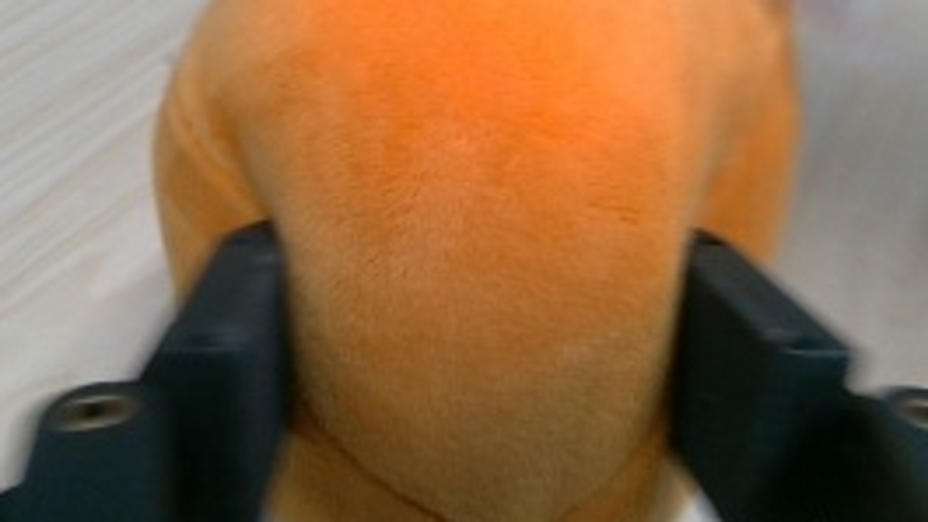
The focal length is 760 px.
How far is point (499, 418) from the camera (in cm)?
8.2
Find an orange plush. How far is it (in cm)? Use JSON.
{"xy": [481, 155], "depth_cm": 8.0}
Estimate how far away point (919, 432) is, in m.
0.061
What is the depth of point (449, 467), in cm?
8.4
